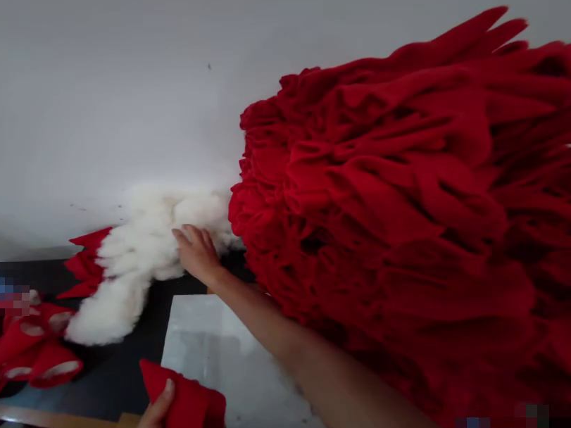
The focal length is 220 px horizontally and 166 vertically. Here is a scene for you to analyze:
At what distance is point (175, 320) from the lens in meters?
0.448

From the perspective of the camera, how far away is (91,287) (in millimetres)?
439

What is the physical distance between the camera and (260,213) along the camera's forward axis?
0.989 feet

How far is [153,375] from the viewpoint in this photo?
26.0 centimetres

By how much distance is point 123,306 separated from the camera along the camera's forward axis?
1.266 ft

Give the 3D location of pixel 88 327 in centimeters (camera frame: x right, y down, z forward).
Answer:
(-40.6, 32.8, 35.6)

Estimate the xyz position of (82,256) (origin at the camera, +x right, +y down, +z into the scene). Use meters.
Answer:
(-0.541, 0.154, 0.462)

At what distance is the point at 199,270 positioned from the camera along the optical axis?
1.127 feet

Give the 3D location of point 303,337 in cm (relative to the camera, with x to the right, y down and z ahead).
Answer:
(1.9, 18.6, 26.6)

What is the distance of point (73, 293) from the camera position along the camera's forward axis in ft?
1.453

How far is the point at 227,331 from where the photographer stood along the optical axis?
1.453ft

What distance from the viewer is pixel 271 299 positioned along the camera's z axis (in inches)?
11.84
